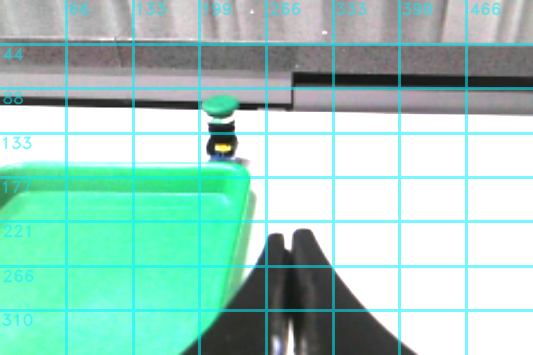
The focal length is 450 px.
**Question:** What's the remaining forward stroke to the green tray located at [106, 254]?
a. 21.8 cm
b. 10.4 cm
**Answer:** a

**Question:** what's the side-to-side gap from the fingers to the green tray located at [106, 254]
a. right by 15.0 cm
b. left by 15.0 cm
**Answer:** b

